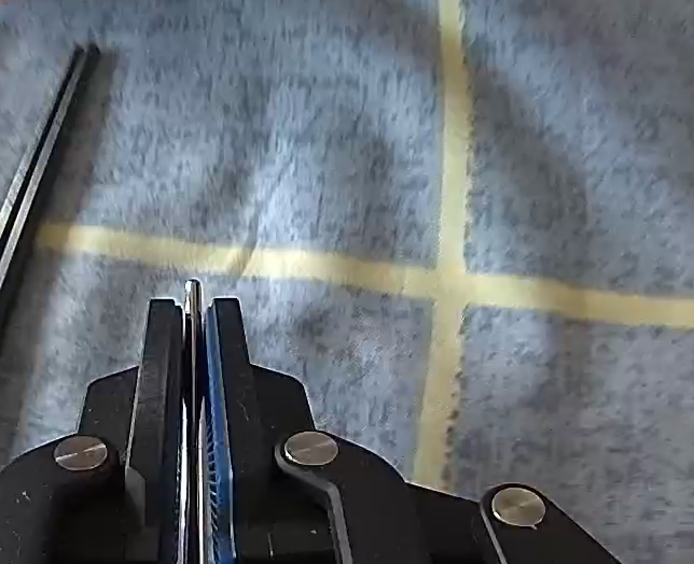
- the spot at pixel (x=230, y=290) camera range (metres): 0.15
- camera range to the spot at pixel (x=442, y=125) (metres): 0.16
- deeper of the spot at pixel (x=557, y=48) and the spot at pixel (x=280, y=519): spot at pixel (x=557, y=48)
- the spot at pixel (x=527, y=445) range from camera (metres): 0.14
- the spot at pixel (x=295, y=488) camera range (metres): 0.08
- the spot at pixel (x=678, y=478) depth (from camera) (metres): 0.13
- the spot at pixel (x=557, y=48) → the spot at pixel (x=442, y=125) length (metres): 0.04
